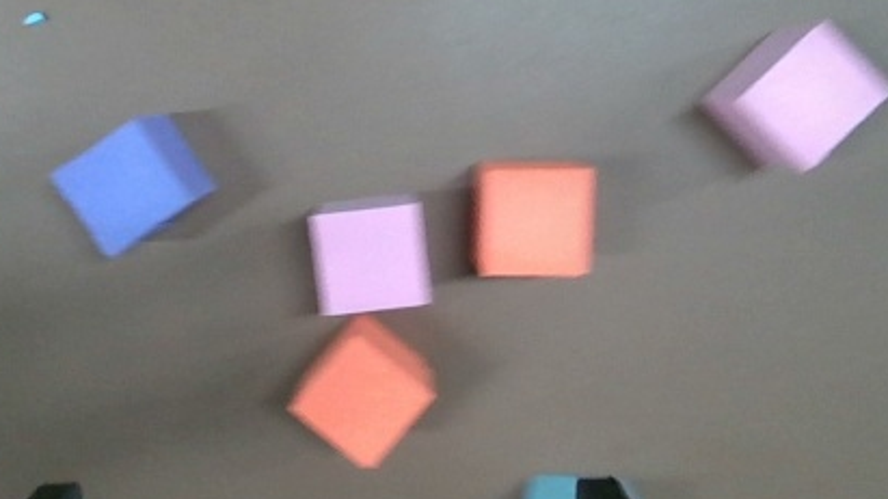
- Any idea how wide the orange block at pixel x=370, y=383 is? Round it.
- 7 cm
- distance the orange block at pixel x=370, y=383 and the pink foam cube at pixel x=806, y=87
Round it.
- 30 cm
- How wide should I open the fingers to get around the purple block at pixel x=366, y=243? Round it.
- 6 cm
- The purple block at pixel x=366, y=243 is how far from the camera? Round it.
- 48 cm
